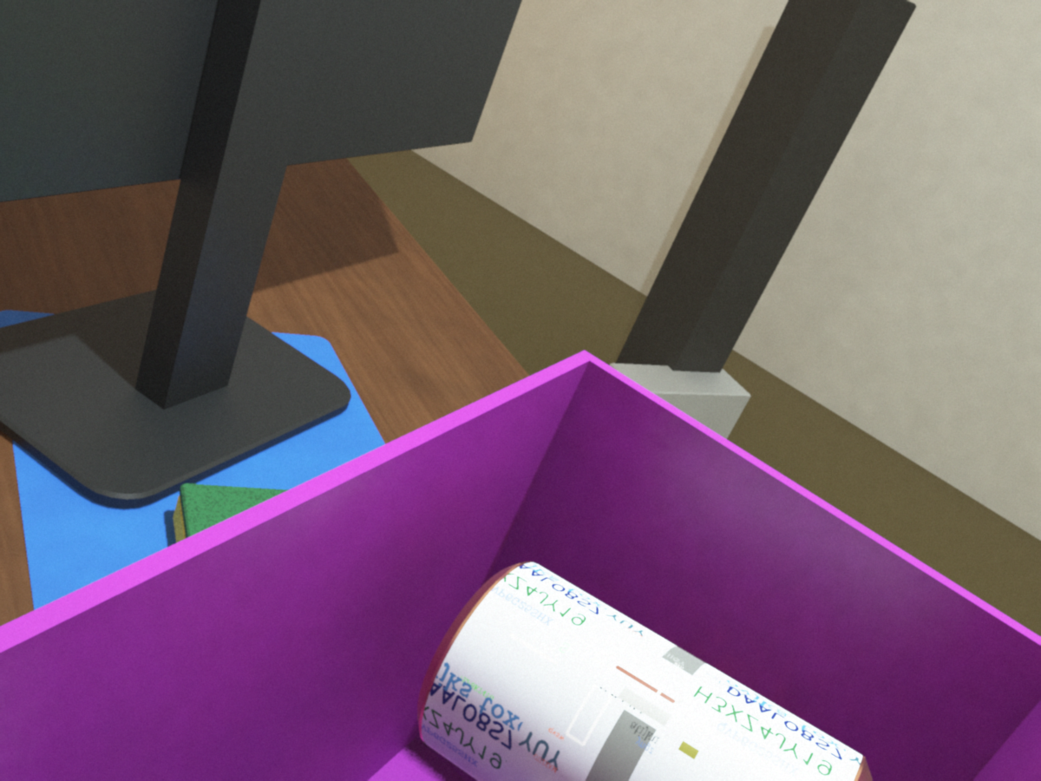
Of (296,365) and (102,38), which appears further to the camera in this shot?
(296,365)

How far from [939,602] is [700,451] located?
9.4 cm

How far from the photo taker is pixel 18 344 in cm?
61.7

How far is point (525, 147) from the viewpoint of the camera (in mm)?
3963

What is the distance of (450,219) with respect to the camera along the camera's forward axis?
3745 millimetres

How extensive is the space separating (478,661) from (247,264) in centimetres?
38.3

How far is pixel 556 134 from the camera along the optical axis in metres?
3.876

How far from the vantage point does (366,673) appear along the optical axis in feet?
1.208

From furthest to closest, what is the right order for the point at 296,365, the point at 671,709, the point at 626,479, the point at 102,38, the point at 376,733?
1. the point at 296,365
2. the point at 102,38
3. the point at 376,733
4. the point at 626,479
5. the point at 671,709

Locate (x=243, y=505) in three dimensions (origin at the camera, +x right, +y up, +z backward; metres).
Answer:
(-0.150, -0.062, -0.546)

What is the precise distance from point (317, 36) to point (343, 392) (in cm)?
24.9

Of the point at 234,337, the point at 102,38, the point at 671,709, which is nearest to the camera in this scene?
the point at 671,709

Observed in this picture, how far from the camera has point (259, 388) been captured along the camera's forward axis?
672 mm

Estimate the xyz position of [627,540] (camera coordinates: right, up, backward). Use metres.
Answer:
(0.042, -0.059, -0.395)

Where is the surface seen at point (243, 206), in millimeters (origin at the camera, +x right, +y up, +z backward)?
(-158, 104, -576)

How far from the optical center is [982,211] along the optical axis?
312.2cm

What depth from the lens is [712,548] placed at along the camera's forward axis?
377 millimetres

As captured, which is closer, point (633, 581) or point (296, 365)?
point (633, 581)

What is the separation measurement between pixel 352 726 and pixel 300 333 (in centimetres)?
43.5

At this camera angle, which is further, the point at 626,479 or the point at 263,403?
the point at 263,403

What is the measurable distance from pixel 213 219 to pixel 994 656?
43.6cm

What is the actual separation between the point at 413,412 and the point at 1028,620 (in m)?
2.570

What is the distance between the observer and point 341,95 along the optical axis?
644 millimetres
